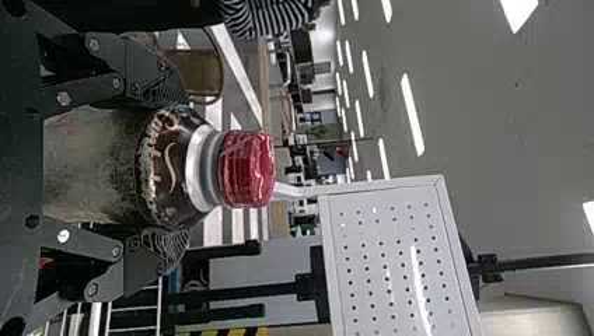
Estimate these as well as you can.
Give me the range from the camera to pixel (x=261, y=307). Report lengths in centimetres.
About 155.0 cm from the camera.

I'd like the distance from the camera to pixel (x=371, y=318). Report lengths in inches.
That's 15.8 in.

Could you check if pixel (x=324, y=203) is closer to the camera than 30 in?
Yes

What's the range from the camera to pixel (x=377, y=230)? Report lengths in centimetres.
The camera is 43.8 cm from pixel (x=377, y=230).

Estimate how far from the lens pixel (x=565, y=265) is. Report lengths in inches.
Pixel (x=565, y=265) sits about 47.1 in away.

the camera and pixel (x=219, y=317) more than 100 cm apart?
Yes

